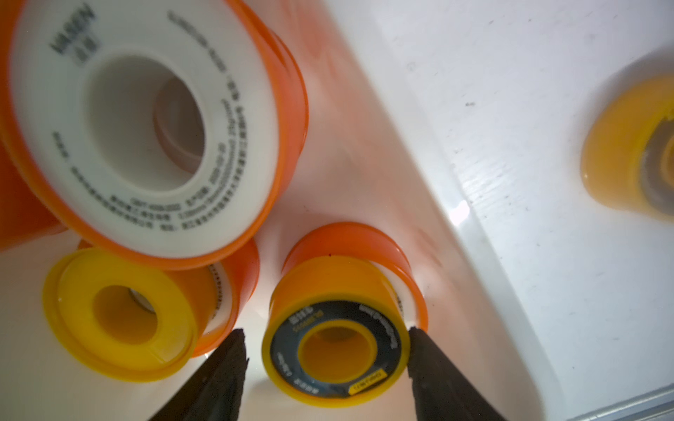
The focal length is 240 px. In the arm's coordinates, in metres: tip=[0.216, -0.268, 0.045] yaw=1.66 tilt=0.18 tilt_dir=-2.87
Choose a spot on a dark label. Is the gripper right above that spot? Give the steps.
Dark label: pixel (336, 349)
Going straight down, the gripper lands at: (333, 341)
Error right in the picture ≈ 0.001 m
Error up in the picture ≈ -0.003 m
Picture right, in the arm's axes = (cos(yaw), sin(yaw)) = (cos(1.66), sin(1.66)) = (-0.089, 0.996)
Picture up, in the arm's axes = (-sin(yaw), cos(yaw)) = (-0.996, -0.089)
Move = error right * picture right + error up * picture up = 0.001 * (-0.089, 0.996) + (-0.003) * (-0.996, -0.089) = (0.003, 0.001) m
New position = tip + move = (0.216, -0.268) + (0.003, 0.001) = (0.219, -0.267) m
Distance to move = sqrt(0.003^2 + 0.001^2) = 0.003 m
Lined up (within 0.02 m)? 0.003 < 0.02, so yes
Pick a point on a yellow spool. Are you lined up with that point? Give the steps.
Yellow spool: pixel (117, 317)
Going straight down, the gripper lands at: (333, 341)
Error right in the picture ≈ -0.089 m
Error up in the picture ≈ 0.008 m
Picture right, in the arm's axes = (cos(yaw), sin(yaw)) = (cos(1.66), sin(1.66)) = (-0.089, 0.996)
Picture up, in the arm's axes = (-sin(yaw), cos(yaw)) = (-0.996, -0.089)
Move = error right * picture right + error up * picture up = -0.089 * (-0.089, 0.996) + 0.008 * (-0.996, -0.089) = (0.000, -0.089) m
New position = tip + move = (0.216, -0.268) + (0.000, -0.089) = (0.216, -0.357) m
Distance to move = sqrt(0.000^2 + (-0.089)^2) = 0.089 m
Lined up (within 0.02 m)? 0.089 >= 0.02, so no
